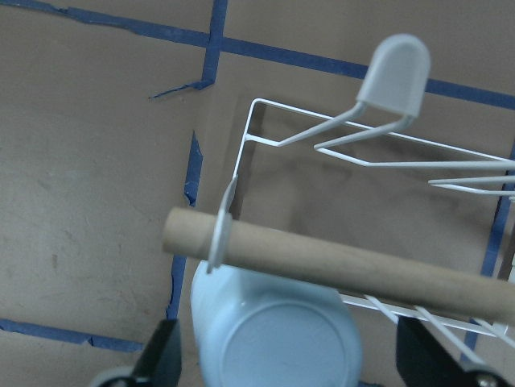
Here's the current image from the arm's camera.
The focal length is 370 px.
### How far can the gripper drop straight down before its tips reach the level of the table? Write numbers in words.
Thirteen centimetres

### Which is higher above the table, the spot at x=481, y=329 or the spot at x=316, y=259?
The spot at x=316, y=259

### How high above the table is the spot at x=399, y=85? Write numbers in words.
Sixteen centimetres

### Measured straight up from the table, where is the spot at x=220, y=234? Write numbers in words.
Eighteen centimetres

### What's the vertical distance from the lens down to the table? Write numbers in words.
Twenty-eight centimetres

